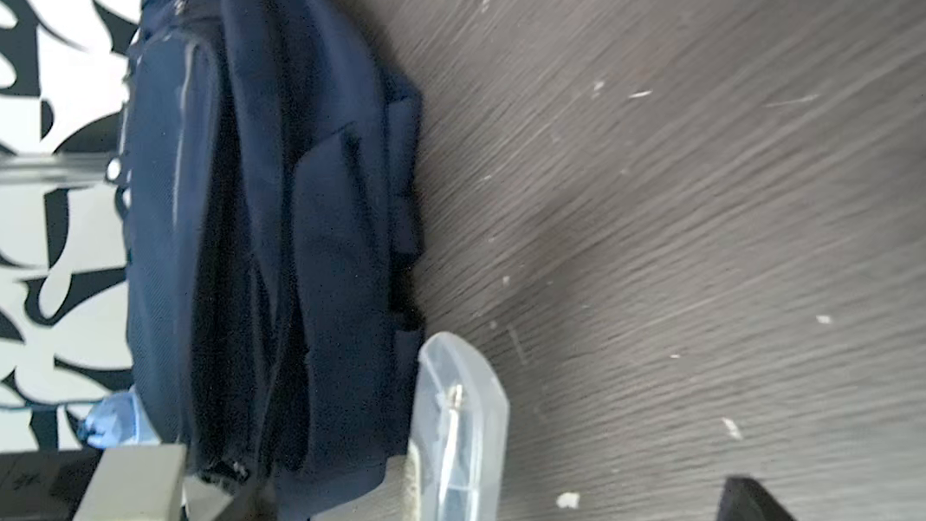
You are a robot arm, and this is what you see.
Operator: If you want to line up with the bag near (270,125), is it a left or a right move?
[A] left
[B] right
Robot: A
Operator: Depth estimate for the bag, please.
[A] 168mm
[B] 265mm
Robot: B
